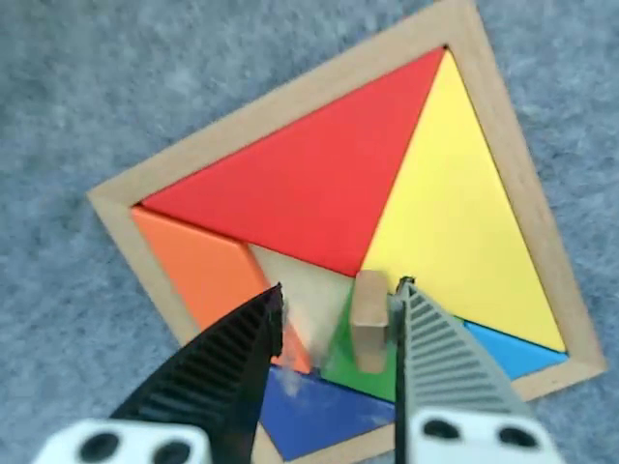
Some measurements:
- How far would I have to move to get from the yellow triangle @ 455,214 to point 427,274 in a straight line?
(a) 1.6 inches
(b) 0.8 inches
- b
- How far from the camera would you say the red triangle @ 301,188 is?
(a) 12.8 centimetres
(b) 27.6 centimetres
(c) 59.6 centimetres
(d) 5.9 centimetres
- a
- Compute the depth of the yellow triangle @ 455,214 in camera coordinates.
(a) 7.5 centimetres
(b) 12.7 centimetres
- b
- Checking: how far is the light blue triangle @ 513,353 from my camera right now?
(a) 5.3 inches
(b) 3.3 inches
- a
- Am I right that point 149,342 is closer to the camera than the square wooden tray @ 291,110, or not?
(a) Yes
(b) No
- b
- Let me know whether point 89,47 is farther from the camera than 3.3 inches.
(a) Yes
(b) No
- a
